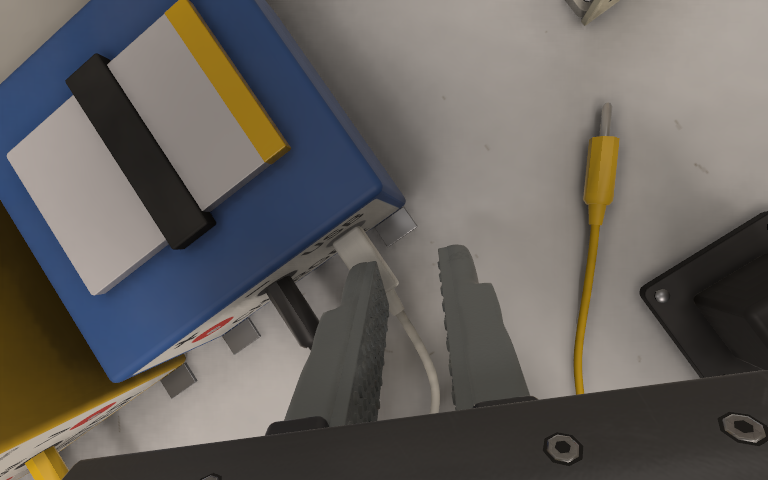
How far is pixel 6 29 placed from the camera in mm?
163

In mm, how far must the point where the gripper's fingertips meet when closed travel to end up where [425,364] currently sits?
38

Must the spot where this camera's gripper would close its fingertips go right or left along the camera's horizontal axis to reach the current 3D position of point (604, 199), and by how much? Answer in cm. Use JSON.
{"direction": "right", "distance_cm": 8.5}

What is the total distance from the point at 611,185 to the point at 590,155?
16 mm

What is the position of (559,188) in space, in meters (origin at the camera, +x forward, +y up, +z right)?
(0.192, 0.024, 0.081)

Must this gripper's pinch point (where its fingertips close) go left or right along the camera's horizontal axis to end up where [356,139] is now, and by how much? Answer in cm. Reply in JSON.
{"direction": "left", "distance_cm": 2.1}

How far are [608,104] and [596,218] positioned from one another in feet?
0.164

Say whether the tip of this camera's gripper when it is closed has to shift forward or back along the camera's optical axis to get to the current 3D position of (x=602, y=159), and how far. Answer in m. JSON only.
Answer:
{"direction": "forward", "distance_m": 0.027}

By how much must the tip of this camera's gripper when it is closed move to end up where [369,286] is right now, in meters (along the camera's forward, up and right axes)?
(-0.019, -0.001, -0.015)

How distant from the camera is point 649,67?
185mm

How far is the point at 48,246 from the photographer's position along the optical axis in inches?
6.08

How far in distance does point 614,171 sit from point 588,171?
0.033 feet

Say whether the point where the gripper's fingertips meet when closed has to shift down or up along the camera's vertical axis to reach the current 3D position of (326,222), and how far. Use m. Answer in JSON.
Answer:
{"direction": "up", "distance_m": 0.019}

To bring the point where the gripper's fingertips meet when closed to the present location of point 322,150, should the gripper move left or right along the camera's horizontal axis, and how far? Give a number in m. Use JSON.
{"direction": "left", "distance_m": 0.031}

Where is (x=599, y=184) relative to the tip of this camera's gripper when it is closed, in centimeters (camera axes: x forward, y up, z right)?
(2.8, 3.8, 8.2)

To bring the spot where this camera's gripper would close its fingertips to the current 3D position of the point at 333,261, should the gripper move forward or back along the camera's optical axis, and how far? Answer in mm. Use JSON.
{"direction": "forward", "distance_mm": 59}

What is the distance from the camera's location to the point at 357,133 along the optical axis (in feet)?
0.609

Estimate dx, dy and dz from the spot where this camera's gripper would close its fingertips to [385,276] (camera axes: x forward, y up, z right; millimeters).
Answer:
(11, -1, -10)

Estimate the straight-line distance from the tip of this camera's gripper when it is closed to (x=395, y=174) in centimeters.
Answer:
7.0

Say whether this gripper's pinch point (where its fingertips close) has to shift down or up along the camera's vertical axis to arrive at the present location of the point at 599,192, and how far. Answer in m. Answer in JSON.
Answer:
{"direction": "up", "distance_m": 0.034}
